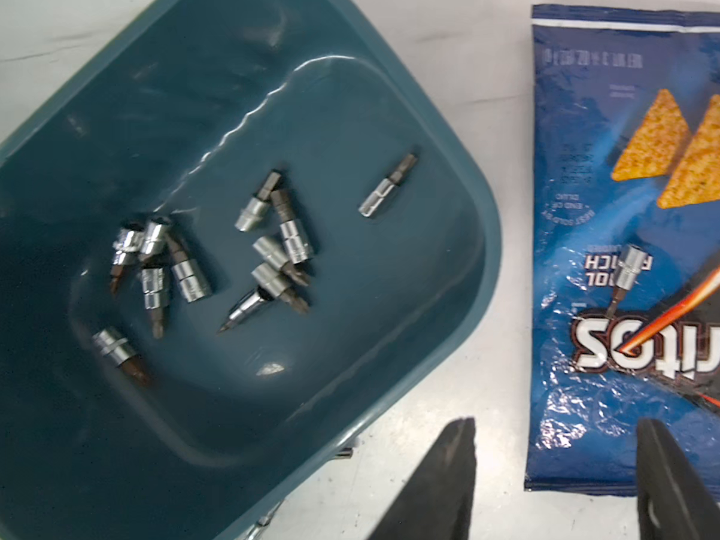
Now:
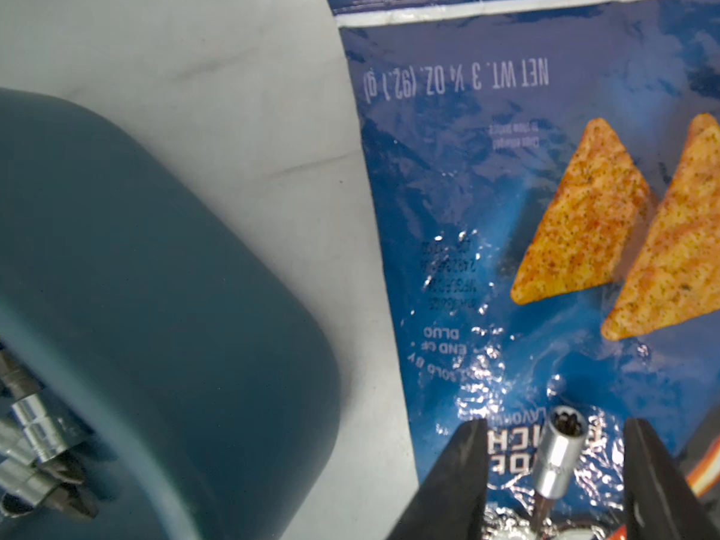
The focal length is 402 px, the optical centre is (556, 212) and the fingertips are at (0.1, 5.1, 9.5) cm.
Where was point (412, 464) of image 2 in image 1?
[531, 280]
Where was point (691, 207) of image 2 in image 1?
[708, 141]
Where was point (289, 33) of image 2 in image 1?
[491, 24]
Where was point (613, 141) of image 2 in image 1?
[672, 101]
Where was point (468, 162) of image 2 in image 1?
[595, 103]
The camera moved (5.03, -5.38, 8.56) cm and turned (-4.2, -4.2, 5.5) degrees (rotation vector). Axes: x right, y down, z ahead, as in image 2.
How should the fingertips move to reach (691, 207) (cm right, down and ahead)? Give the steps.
Match in image 1: (708, 141)
Lens distortion: small, but non-square pixels can throw off triangulation
Depth ≈ 10.5 cm
Right of the camera = (x - centre x) · depth / focal length = (691 - 556) · 10.5 / 402 = 3.5 cm
Down from the camera = (y - centre y) · depth / focal length = (207 - 212) · 10.5 / 402 = -0.1 cm
From the fingertips = (right, down, depth) - fingertips = (3.5, -0.1, 10.5) - (0.1, 5.1, 9.5) = (3.4, -5.2, 1.0) cm
If I closed now, would that point be between the fingertips? no
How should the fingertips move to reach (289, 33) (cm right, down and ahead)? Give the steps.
Match in image 1: (491, 24)
Lens distortion: small
Without the rotation = (491, 24) rotated by (4.2, 4.2, -5.5) degrees = (499, -5)
Parallax in x = 499 - 289 = 210 px
Pixels from centre = 499 - 556 = -57 px
Depth = (focal length · move right - pixels from centre · move ahead) / parallax = (402 · 5.03 - (-57) · 8.56) / 210 = (2022.06 - (-487.92)) / 210 = 2509.98 / 210 = 12.0 cm
Right of the camera ≈ -8.0 cm
Down from the camera ≈ -5.0 cm
From the fingertips = (right, down, depth) - fingertips = (-8.0, -5.0, 12.0) - (0.1, 5.1, 9.5) = (-8.1, -10.1, 2.5) cm
If I closed now, would that point be between the fingertips? no
